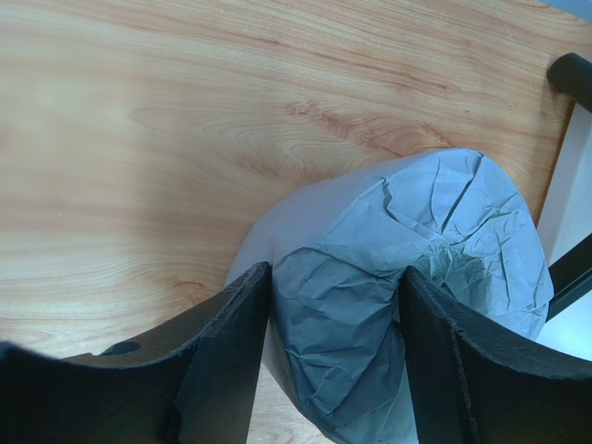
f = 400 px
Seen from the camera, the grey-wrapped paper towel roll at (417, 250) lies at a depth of 4.8 inches.
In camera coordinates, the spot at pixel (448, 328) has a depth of 3.4 inches.
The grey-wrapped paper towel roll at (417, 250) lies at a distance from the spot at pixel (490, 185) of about 1.7 inches.
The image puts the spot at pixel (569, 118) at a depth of 12.6 inches.
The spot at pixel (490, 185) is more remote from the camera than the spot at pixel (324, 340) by 0.9 inches.
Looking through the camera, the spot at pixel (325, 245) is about 4.5 inches away.
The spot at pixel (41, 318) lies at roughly 7.6 inches from the camera.
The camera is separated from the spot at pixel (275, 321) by 5.0 inches.
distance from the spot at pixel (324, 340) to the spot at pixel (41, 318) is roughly 5.8 inches
